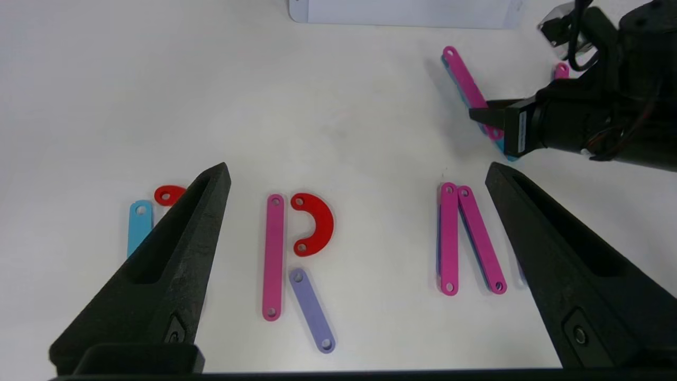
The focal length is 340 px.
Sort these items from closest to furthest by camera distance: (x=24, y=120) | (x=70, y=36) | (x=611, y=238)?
(x=24, y=120) → (x=70, y=36) → (x=611, y=238)

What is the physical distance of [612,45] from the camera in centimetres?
28.3

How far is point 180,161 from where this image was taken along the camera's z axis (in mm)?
369

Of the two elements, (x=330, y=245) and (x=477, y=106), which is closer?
(x=330, y=245)

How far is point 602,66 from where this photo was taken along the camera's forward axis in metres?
0.30

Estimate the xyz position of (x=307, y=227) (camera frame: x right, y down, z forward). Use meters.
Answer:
(-0.031, 0.043, 0.372)

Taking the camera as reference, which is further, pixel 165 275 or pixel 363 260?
pixel 363 260

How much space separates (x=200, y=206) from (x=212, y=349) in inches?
10.88

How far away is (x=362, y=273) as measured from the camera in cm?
36.9

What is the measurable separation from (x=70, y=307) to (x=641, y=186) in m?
0.71

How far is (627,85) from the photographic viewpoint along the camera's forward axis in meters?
0.28

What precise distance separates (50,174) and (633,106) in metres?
0.55

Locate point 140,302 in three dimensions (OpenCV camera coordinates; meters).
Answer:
(-0.041, 0.024, 0.071)

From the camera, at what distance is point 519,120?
1.117 ft

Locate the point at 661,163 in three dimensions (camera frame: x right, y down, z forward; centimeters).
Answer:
(27.6, -2.1, 28.6)

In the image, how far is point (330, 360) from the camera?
33.7 cm

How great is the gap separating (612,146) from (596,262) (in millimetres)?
289

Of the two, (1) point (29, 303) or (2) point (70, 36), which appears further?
(2) point (70, 36)

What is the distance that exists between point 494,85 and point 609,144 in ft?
0.70

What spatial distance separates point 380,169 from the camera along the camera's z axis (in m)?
0.41

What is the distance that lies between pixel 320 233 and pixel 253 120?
0.503 ft

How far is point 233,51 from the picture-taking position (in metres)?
0.42

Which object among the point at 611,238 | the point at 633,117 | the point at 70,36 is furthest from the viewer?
the point at 611,238
